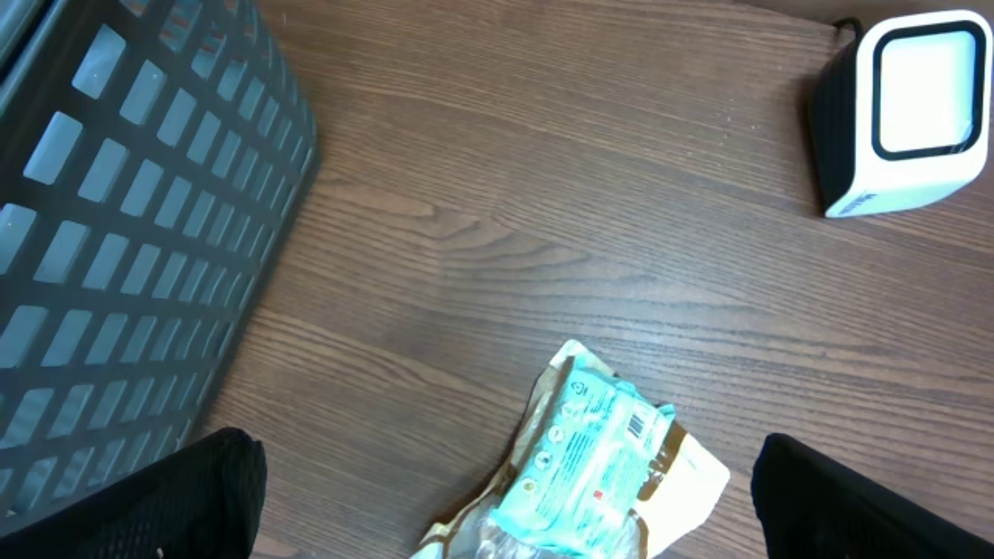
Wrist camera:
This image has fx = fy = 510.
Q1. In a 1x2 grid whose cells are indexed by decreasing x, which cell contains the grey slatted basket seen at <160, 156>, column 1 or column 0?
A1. column 1

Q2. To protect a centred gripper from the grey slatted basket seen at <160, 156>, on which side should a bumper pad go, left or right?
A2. left

